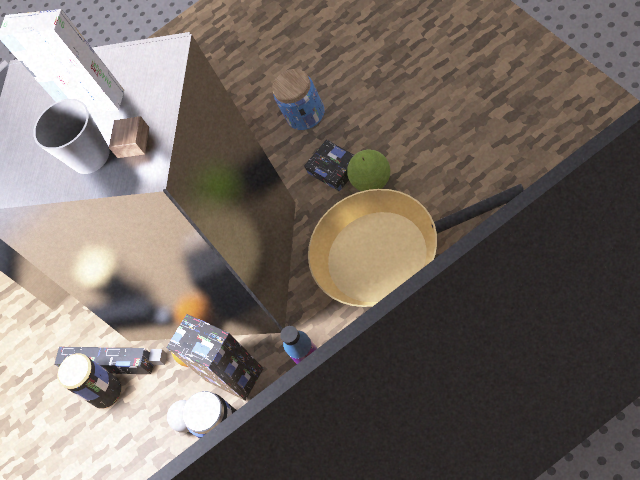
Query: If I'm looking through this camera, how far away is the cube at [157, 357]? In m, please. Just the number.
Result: 1.67
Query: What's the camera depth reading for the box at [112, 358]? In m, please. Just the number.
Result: 1.67
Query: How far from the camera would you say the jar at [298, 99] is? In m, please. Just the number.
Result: 1.77
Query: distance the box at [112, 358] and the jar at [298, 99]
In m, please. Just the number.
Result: 0.61
